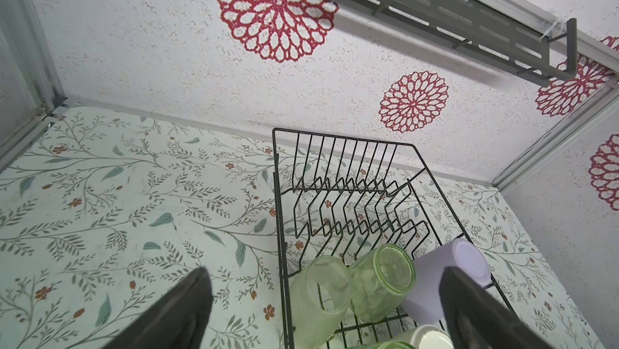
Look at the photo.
Operator: Pulling the lilac tumbler seen at [457, 253] to centre it in the picture: is the trailing edge its right or left side?
Robot: right
Operator: If the photo is rotated 180 degrees, on which side of the lilac tumbler seen at [457, 253] does the frosted tumbler seen at [319, 288] appear, left or right?
Robot: right
